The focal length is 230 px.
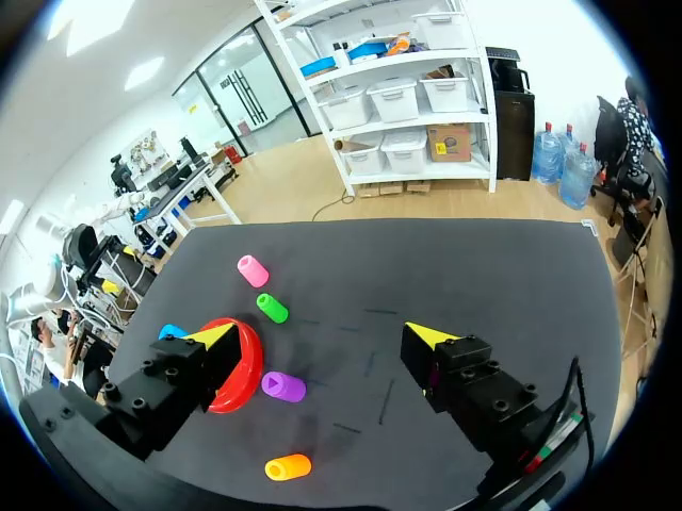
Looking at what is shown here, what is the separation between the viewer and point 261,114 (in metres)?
3.16

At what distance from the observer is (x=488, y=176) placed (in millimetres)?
1141

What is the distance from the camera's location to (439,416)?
0.17 m

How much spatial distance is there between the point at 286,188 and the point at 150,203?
152.7cm

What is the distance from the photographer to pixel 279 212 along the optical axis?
2.03 metres

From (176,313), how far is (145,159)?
14.702 feet

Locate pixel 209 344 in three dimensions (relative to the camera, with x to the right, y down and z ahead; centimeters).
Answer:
(-4.6, 3.7, 7.3)

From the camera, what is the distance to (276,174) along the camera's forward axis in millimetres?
2709

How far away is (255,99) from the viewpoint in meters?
2.93

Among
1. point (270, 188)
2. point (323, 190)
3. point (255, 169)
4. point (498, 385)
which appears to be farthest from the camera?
point (255, 169)

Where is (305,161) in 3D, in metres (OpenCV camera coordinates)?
(-0.282, -1.084, 2.640)

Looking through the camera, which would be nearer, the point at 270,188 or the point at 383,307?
the point at 383,307

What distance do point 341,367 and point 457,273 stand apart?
20.2 centimetres

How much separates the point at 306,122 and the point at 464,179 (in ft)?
8.60

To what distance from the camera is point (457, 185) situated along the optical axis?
1359 millimetres

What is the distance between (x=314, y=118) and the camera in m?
3.01

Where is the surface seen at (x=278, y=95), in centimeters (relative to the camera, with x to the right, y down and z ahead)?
(-75.7, -235.6, 281.3)

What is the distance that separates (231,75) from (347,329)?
4.06 m

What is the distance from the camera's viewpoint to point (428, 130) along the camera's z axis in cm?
122.5

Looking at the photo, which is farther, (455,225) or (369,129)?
(369,129)

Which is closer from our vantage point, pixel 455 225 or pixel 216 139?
pixel 455 225

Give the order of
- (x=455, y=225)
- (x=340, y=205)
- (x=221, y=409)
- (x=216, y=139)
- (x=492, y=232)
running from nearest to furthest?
(x=221, y=409)
(x=492, y=232)
(x=455, y=225)
(x=340, y=205)
(x=216, y=139)

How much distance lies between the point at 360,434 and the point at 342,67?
1.53m
